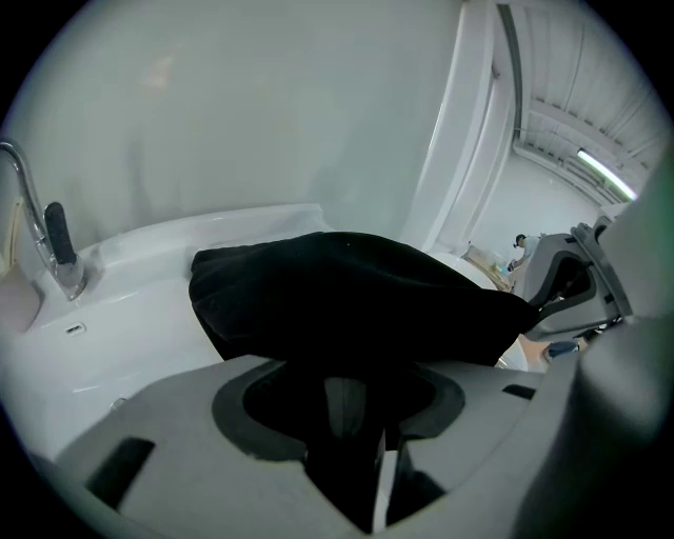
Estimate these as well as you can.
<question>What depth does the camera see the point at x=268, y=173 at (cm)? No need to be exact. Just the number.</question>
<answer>35</answer>
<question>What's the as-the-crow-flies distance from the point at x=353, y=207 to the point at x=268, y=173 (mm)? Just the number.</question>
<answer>343</answer>
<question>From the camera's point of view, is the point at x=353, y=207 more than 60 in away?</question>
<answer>No</answer>
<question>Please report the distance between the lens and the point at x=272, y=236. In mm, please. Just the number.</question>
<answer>298</answer>
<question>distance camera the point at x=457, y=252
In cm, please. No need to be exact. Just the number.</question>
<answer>160</answer>
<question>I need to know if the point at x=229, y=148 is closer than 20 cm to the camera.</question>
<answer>No</answer>
